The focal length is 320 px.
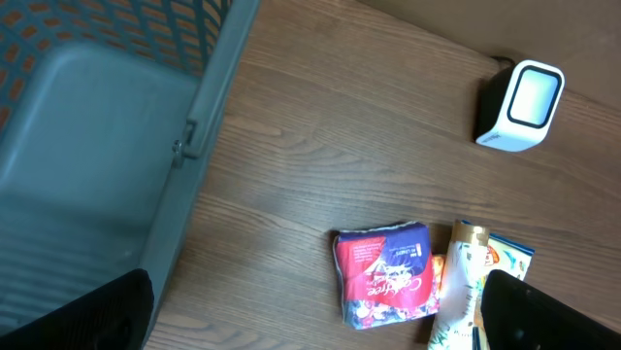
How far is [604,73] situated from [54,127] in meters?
0.83

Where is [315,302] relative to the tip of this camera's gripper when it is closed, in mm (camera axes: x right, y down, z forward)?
(6, 146, 352)

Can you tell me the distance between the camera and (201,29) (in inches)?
12.61

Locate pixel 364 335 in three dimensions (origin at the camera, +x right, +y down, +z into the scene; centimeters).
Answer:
(7.6, 23.1, 45.4)

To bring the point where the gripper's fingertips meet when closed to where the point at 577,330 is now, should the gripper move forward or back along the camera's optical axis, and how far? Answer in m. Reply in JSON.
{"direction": "back", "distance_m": 0.035}

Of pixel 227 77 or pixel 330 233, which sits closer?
pixel 227 77

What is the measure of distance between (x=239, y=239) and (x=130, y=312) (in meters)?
0.36

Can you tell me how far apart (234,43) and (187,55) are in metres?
0.23

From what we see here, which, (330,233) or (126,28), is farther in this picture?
(330,233)

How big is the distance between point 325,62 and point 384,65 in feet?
0.33

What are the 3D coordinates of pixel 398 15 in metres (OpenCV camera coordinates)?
(0.146, -0.271, 0.529)

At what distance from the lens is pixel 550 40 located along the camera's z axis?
0.49 meters

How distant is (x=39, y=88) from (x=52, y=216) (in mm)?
159

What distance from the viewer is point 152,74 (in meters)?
0.42

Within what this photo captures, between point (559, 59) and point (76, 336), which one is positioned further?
point (559, 59)

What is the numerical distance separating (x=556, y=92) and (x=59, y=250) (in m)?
0.71

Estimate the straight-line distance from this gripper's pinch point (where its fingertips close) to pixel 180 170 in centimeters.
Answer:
11.5

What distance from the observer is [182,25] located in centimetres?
32.2

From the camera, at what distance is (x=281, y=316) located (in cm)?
43.7

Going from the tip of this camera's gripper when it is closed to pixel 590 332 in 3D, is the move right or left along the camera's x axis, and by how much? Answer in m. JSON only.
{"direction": "right", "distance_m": 0.054}

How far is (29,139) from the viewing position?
382 millimetres

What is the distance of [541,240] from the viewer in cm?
52.9

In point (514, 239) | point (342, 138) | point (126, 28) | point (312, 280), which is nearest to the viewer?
point (126, 28)

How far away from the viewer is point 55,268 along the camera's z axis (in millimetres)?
369

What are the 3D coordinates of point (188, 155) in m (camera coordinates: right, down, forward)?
(-0.068, -0.012, 0.173)

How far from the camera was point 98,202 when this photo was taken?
388mm

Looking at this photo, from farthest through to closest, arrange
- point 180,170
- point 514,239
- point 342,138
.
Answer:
1. point 514,239
2. point 342,138
3. point 180,170
